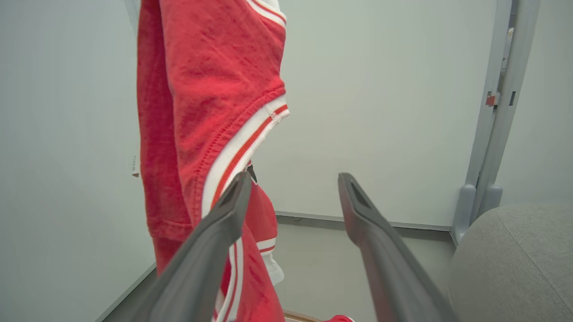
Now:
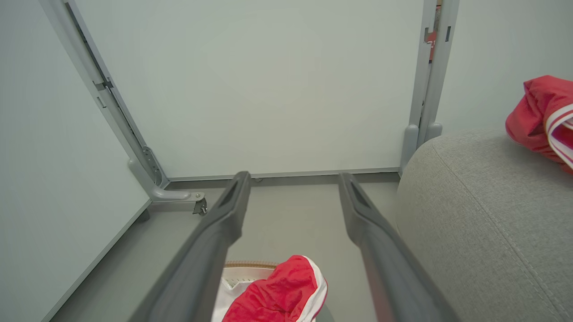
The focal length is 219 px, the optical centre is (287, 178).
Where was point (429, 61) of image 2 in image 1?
[491, 124]
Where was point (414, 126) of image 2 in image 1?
[471, 186]
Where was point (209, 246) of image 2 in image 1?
on the gripper
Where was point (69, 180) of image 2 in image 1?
[132, 201]
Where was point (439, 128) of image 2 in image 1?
[499, 191]
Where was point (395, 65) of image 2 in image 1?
[453, 125]
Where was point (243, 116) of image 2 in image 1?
[293, 159]
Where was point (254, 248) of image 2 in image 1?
[288, 293]
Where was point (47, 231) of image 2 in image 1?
[105, 247]
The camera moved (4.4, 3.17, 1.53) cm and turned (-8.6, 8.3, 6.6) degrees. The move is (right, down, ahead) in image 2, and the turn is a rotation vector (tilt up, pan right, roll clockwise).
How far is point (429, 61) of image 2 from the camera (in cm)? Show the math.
In image 1: (491, 124)
Lens distortion: too large to triangulate
Depth by eye: about 59.4 cm
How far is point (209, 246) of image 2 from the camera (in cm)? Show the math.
In image 1: it moves with the camera, so can't triangulate
Depth by eye: about 7.2 cm
